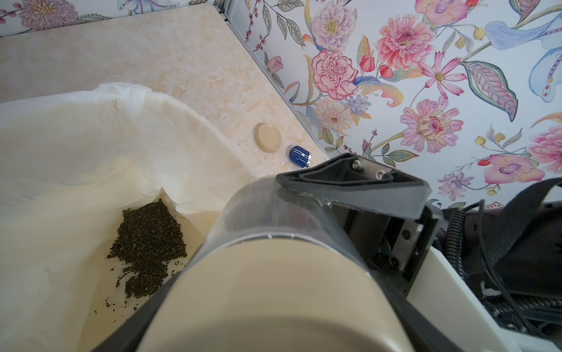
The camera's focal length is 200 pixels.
**Question:** How far back from the lens is the point at <108, 254>, in cm? Roughly is fine. Number only.
**Answer:** 34

**Question:** How far back from the lens is the point at <205, 124>, in cm? Roughly is fine. Number only.
**Answer:** 20

**Question:** How far back from the lens is the point at <461, 152>, in cm? Roughly is fine. Number only.
**Answer:** 53

**Question:** How far back from the lens is the point at <286, 64>, in cm? Roughly is fine. Number only.
**Answer:** 69

**Question:** How far back from the lens is the point at <441, 214>, in cm? Roughly is fine. Number only.
**Answer:** 12

**Question:** How far back from the lens is the point at <191, 297>, in cm? Roughly is fine. Number only.
**Answer:** 5

**Question:** I want to know how far the point at <205, 124> is from the point at <461, 152>. Give it in cm. Roughly is fine. Number only.
**Answer:** 66

**Question:** Depth reading at the point at <131, 158>, in cm? Roughly is fine. Number only.
**Answer:** 23

